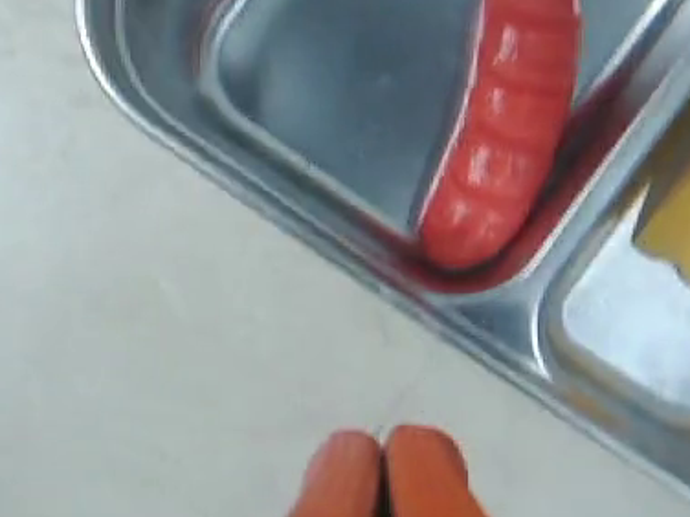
> Would you say point (610,459) lies more than 40cm from where the camera is?
[A] No [B] Yes
[A] No
> What's the depth of point (292,96) in this frame?
[A] 13.9cm [B] 26.4cm
[B] 26.4cm
> So how far away from us is point (79,439) in this picture?
[A] 40.0cm [B] 26.6cm
[B] 26.6cm
> Can you tell how far point (83,477) is from the camera?
[A] 26.5cm [B] 13.1cm [C] 53.8cm [D] 6.5cm
[A] 26.5cm
> Please tell me the depth of point (81,439) as seen from the camera.
[A] 42.5cm [B] 26.6cm
[B] 26.6cm
> Depth to point (48,354), please.
[A] 53.3cm [B] 13.5cm [C] 26.8cm
[C] 26.8cm
> What depth would a depth sensor at the camera report for point (289,305)?
[A] 12.7cm [B] 26.1cm
[B] 26.1cm
